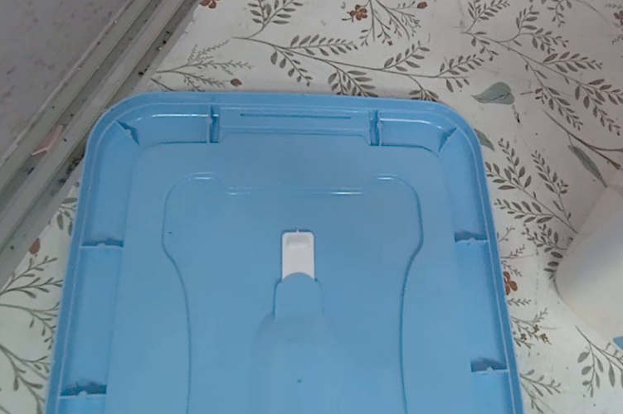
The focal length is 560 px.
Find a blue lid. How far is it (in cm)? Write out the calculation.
Pixel: (284, 388)
Endpoints: (51, 397), (519, 397)
Apparent size = 519 − 51 = 468 px
Real size ≈ 24.8 cm
Depth = focal length × real size / apparent size = 560 × 24.8 / 468 = 29.7 cm
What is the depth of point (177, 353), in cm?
30.2
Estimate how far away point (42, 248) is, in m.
0.317
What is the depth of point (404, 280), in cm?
33.9
